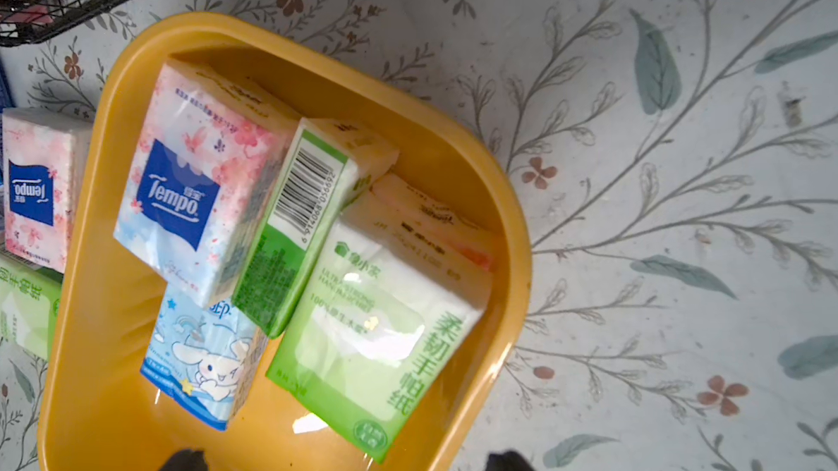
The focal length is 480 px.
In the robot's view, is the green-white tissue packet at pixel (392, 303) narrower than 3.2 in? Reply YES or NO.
YES
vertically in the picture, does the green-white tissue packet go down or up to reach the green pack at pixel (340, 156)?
up
